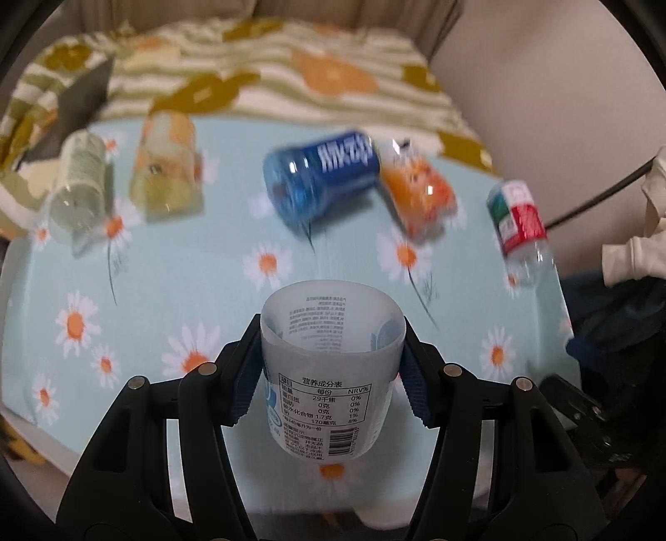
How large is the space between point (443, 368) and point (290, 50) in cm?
91.5

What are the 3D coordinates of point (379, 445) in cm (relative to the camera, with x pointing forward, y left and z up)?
(16.2, -3.9, -15.3)

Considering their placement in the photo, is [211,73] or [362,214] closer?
[362,214]

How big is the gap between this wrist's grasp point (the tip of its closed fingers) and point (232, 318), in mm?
91

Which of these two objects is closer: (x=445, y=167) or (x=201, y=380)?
(x=201, y=380)

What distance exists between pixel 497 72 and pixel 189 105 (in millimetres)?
1062

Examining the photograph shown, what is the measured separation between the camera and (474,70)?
0.762 metres

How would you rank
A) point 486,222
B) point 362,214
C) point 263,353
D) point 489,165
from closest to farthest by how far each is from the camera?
point 263,353 < point 362,214 < point 486,222 < point 489,165

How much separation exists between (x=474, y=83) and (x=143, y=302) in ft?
4.082

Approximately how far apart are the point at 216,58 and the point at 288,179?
32.91 inches

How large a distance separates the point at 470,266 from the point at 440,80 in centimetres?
123.2

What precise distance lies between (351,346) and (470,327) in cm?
17.2

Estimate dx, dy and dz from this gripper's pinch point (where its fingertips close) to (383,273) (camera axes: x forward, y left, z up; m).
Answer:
(0.097, -0.047, 0.018)

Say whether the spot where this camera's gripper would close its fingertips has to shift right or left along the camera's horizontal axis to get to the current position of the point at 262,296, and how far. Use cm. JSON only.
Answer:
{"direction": "left", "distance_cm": 5.3}

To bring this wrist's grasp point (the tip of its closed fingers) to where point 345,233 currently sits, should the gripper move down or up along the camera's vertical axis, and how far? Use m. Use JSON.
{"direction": "up", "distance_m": 0.054}

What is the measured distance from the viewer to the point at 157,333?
15.8 cm

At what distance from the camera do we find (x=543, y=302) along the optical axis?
0.254 metres

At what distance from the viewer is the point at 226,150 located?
0.792 feet

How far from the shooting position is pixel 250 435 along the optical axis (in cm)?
14.6

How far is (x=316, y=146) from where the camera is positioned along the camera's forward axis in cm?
18.6

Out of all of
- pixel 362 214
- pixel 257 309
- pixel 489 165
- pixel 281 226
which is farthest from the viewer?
pixel 489 165

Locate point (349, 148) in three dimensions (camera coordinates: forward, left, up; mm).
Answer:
(196, -14, 87)

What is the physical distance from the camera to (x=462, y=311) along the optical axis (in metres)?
0.233

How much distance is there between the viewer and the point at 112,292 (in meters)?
0.157

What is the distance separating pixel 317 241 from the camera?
0.736 feet

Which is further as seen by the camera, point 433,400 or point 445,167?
point 445,167

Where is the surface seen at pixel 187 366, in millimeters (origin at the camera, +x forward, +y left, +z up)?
(156, 107, -83)
